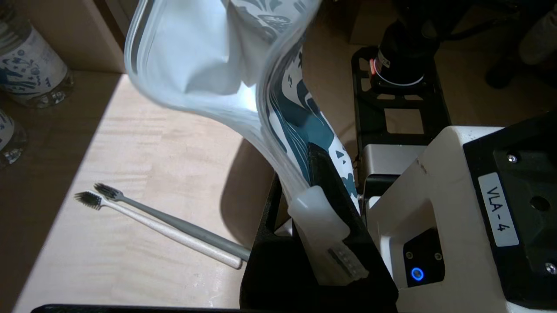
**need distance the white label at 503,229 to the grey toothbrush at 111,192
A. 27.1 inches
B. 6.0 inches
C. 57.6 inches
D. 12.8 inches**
D

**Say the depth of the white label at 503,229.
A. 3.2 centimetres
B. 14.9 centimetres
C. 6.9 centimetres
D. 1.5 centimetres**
B

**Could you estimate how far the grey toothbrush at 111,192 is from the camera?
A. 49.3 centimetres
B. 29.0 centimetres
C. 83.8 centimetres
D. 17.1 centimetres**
B

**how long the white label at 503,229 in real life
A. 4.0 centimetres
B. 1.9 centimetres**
A

